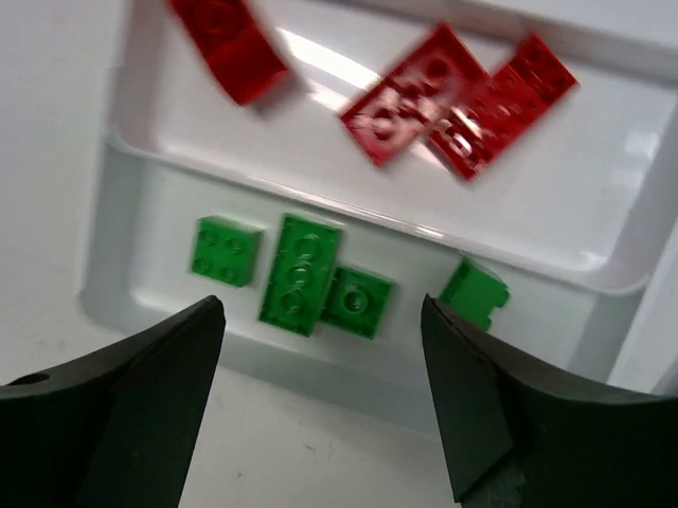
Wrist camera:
To be in the horizontal centre of the wrist-camera image, the white tray @ 575,206 would need to be nudged to the left.
Which way the white tray @ 575,206 moves to reach the green brick @ 307,243, left or right in the image: left.
In the frame, the white tray @ 575,206 relative to the green lego @ 227,246 is on the right.
